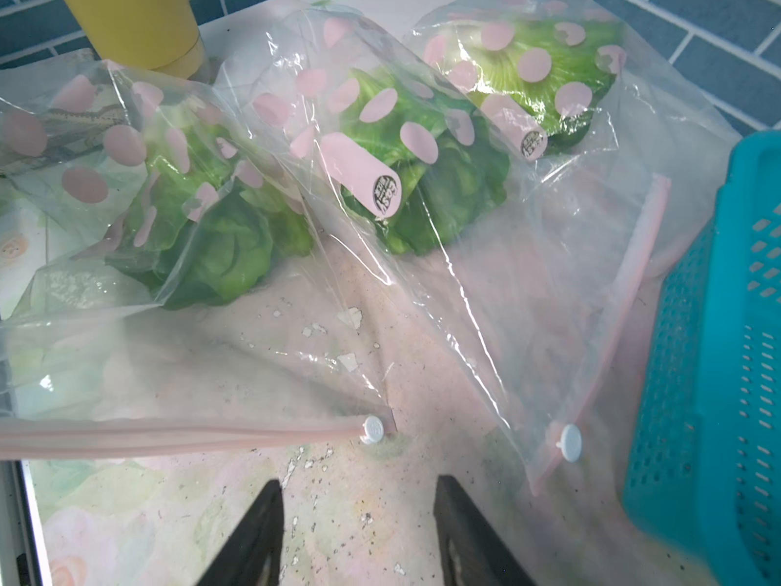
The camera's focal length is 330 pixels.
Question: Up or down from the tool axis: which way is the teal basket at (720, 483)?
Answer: down

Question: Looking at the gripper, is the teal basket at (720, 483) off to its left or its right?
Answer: right

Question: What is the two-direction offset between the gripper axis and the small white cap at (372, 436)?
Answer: 1.2 centimetres to the right, 9.3 centimetres down

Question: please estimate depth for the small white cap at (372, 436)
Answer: 23.1 centimetres

